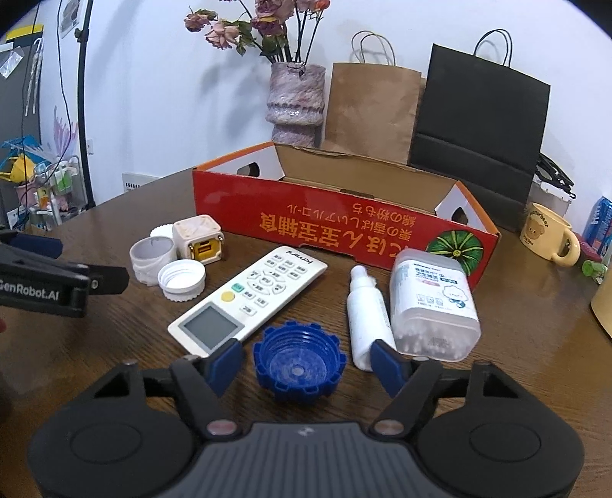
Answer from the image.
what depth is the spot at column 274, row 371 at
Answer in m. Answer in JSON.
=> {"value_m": 0.137}
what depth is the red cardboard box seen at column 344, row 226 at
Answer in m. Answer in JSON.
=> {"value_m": 0.272}
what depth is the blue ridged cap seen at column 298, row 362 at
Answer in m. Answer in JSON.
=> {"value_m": 0.143}
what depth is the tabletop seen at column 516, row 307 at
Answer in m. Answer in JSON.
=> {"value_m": 0.259}
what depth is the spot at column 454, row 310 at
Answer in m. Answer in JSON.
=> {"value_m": 0.177}
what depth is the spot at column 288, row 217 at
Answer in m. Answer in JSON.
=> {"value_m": 0.285}
